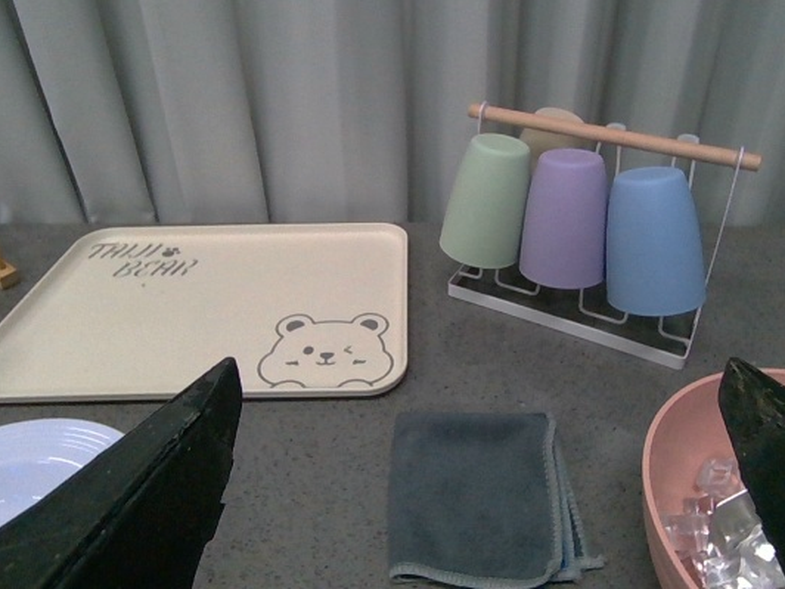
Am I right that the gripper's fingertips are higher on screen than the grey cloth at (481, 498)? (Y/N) Y.
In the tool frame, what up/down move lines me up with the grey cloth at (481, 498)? 27.0 centimetres down.
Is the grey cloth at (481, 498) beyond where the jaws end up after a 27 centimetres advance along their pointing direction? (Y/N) N.
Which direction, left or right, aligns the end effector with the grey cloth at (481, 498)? Right.
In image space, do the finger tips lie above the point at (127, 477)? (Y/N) Y.
